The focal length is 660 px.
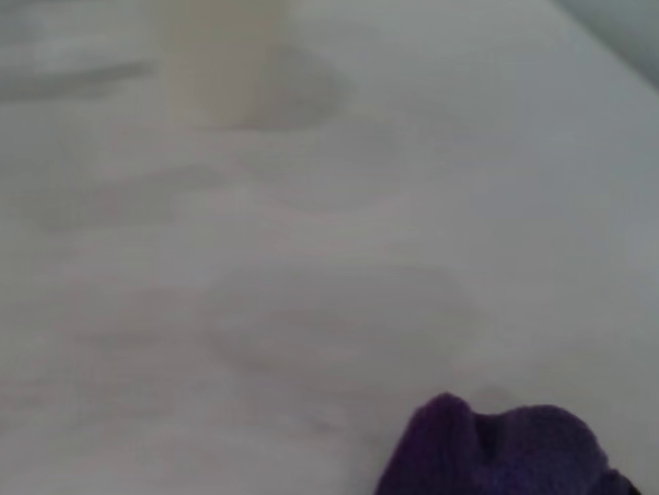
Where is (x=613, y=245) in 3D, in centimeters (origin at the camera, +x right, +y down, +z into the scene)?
(12.8, -0.1, 30.1)

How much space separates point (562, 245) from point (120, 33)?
0.25m

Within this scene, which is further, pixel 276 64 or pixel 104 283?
pixel 276 64

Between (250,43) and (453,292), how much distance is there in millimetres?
134

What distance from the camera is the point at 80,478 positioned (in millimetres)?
204

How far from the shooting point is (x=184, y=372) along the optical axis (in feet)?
0.76

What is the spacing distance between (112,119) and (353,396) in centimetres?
17.4

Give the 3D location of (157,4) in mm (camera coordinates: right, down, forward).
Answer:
(-70, -98, 271)

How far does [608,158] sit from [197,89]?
208 millimetres

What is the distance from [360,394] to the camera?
23.5 centimetres

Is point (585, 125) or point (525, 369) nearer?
point (525, 369)

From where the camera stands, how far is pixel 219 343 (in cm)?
24.1

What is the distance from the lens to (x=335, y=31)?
38.5 centimetres

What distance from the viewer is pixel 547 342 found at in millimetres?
261

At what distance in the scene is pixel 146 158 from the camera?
0.30 meters

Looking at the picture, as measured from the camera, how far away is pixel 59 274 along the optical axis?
9.92 inches

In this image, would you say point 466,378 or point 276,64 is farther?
point 276,64
